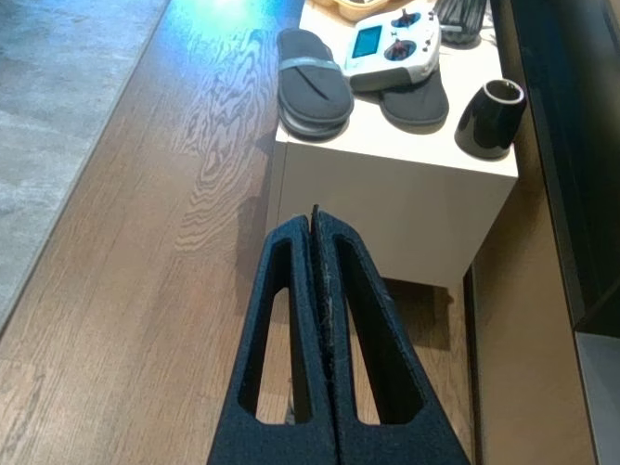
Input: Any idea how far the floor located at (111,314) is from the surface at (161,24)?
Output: As the crow flies, the floor located at (111,314) to the surface at (161,24) is 1.071 meters.
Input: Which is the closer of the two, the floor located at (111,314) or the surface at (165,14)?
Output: Of the floor located at (111,314) and the surface at (165,14), the lower depth value goes to the floor located at (111,314).
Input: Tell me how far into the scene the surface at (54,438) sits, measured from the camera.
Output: The camera's distance to the surface at (54,438) comes out to 0.975 meters.
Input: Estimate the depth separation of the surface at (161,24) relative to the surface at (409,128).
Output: The extra depth of the surface at (161,24) over the surface at (409,128) is 0.854 meters.
